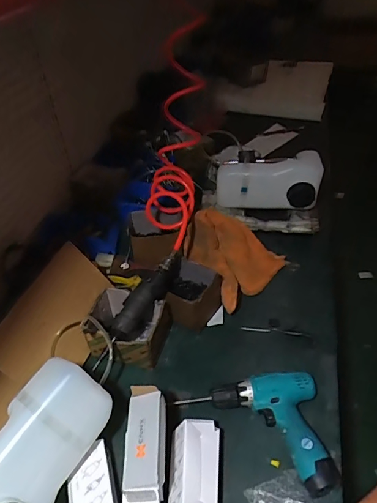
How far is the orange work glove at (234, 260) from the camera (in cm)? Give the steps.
Opposite edges: (188, 225), (262, 290)
Physical size ≈ 23.4 cm
Size in pixels = √((262 - 188)² + (290 - 225)²) = 98 px
Focal length ≈ 390 px
Distance from the camera = focal length × physical size / size in pixels = 390 × 23.4 / 98 = 93.1 cm
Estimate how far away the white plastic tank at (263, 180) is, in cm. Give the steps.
Opposite edges: (216, 178), (322, 178)
Physical size ≈ 27.2 cm
Size in pixels = 322 - 216 = 106 px
Distance from the camera = focal length × physical size / size in pixels = 390 × 27.2 / 106 = 100.1 cm
